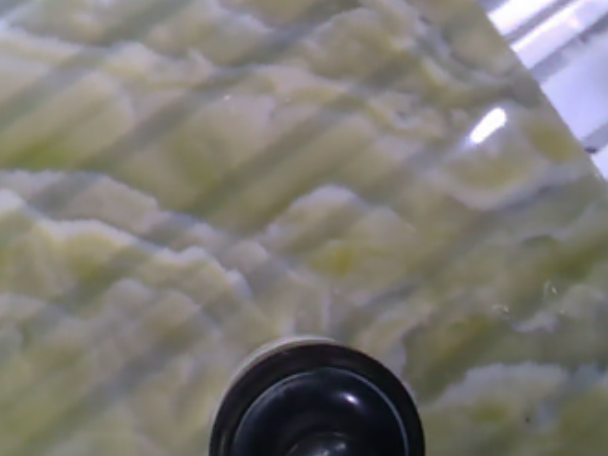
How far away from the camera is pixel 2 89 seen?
1.185 ft

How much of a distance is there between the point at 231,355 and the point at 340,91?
0.408ft

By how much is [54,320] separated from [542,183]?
0.717 feet

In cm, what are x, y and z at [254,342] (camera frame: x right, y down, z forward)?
(-2.1, 4.9, 35.5)

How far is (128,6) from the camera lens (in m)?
0.368

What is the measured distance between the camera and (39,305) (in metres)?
0.353

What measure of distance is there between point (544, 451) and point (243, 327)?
141mm

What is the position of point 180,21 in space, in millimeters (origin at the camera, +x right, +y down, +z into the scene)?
(-54, -90, 368)

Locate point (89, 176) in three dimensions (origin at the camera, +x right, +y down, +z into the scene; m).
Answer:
(-0.091, -0.022, 0.359)

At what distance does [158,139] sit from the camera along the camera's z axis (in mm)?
362

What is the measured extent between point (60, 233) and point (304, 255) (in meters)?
0.103

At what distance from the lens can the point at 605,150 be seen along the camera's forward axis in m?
0.373

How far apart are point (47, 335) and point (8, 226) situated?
0.049 metres

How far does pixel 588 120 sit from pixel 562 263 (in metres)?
0.066

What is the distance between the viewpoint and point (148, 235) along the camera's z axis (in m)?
0.358

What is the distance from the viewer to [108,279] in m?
0.355

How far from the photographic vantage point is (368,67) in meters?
0.370

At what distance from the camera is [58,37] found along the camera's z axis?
1.196 ft
